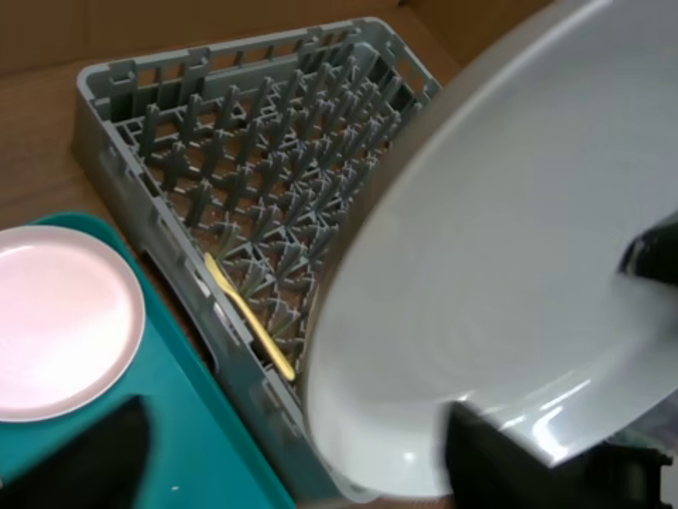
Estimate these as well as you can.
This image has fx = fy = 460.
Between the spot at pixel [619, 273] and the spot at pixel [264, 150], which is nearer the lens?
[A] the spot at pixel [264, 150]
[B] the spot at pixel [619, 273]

B

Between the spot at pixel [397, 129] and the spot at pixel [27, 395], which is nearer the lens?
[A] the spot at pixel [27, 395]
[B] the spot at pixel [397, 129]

A

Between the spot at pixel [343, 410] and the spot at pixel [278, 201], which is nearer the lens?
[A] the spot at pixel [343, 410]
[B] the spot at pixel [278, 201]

A

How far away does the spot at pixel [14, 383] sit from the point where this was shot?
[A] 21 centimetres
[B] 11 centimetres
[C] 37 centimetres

C

